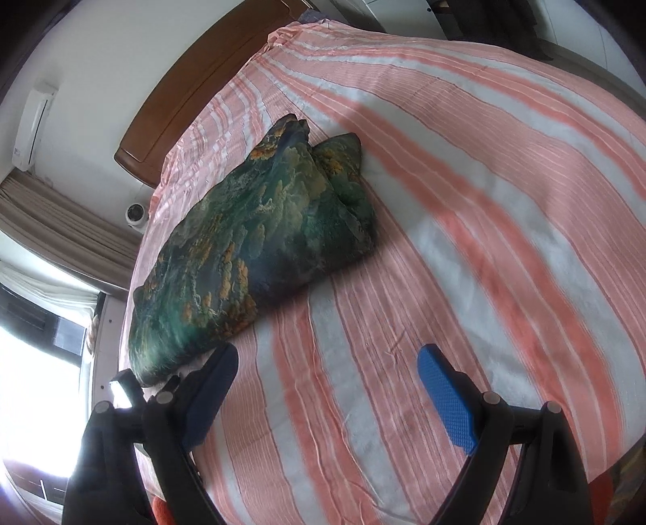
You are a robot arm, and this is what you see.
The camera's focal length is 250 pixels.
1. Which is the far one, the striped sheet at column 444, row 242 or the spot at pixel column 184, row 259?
The more distant is the spot at pixel column 184, row 259.
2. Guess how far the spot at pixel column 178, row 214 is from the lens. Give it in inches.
31.2 in.
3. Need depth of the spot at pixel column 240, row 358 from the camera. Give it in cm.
25.4 cm from the camera.
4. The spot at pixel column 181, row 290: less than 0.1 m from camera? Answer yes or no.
No
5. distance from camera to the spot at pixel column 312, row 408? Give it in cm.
Maybe 18.2 cm.
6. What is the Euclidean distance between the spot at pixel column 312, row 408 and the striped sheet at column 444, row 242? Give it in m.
approx 0.169 m
